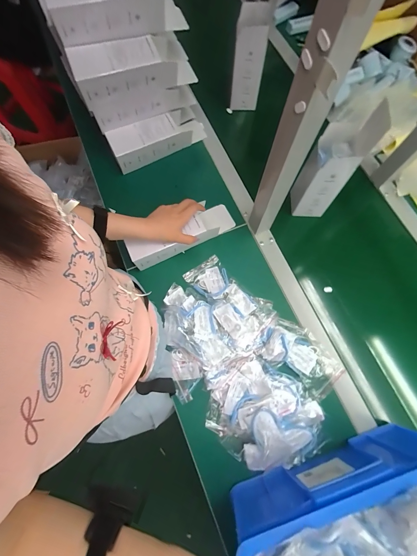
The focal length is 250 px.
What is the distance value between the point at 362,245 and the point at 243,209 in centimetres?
34.9

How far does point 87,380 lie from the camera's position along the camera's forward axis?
0.21 meters

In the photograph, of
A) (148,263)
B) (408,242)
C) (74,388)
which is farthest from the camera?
(408,242)

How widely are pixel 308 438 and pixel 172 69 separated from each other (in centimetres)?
74.0

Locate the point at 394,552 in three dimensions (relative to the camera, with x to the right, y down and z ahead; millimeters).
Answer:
(236, 348, 324)

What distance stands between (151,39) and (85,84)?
0.15m

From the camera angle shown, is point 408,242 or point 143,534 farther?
point 408,242

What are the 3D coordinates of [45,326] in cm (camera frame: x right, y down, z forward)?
(-11.8, 3.5, 18.4)

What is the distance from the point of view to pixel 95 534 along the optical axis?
0.28 meters

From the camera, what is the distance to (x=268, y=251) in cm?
59.4

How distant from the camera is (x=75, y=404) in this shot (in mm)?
197

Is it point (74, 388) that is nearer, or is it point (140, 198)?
point (74, 388)

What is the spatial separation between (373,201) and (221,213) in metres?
0.39

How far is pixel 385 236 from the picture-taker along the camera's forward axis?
0.64 m

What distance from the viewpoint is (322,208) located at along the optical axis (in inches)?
22.85

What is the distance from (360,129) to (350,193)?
9.78 inches

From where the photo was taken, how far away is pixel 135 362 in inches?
13.27

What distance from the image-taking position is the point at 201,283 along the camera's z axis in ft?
1.83

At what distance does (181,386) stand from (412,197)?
0.70 m

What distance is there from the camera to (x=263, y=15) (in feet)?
1.76

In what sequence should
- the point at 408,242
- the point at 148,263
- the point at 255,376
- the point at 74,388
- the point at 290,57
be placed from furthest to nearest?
the point at 290,57 → the point at 408,242 → the point at 148,263 → the point at 255,376 → the point at 74,388

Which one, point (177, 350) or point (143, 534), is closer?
point (143, 534)

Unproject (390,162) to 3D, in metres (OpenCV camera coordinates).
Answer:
(0.426, -0.270, 0.596)
